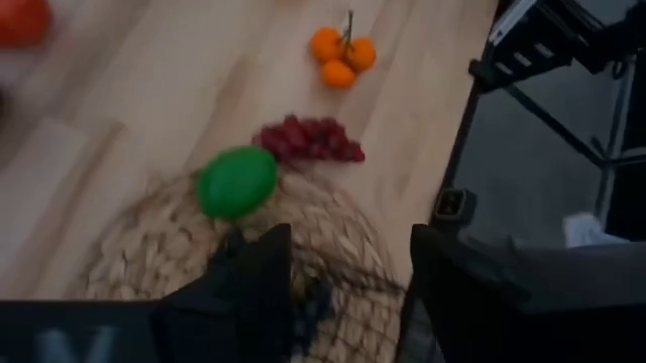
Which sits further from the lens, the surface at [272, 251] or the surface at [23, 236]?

The surface at [23, 236].

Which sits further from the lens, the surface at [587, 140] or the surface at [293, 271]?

The surface at [587, 140].

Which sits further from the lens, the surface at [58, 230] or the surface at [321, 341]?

The surface at [321, 341].

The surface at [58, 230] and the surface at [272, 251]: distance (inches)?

13.3 inches.

